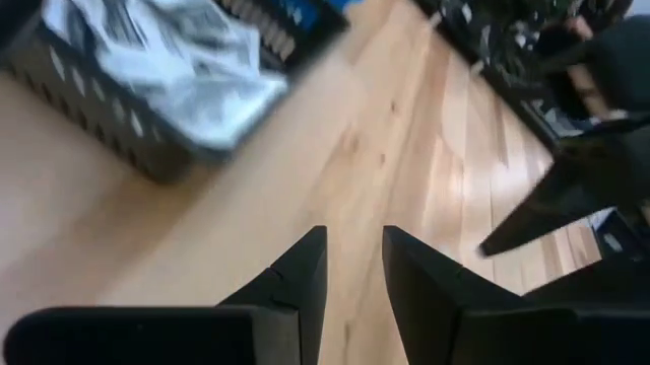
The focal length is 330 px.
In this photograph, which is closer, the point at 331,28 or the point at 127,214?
the point at 127,214

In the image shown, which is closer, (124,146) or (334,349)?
(124,146)

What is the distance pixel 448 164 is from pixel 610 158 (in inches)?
6.93

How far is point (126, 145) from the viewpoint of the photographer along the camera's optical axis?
12.0 cm

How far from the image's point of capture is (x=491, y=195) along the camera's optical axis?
1.149ft

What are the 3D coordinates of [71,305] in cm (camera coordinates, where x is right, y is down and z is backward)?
(-8.2, 3.9, -10.5)

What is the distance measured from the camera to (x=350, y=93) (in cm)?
27.2

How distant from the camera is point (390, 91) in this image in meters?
0.32

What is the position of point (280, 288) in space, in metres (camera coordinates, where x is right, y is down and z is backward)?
(-0.009, 0.020, -0.064)

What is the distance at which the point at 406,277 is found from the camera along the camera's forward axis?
0.08m

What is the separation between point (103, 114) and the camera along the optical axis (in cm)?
10.8

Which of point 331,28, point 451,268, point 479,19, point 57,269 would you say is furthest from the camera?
point 479,19

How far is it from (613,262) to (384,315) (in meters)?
0.14

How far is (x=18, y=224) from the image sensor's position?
106 mm

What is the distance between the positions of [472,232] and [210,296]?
23.4 cm

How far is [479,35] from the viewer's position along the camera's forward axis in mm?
535

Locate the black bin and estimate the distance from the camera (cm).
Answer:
[121,142], 12.1 cm

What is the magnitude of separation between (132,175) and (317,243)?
0.09m
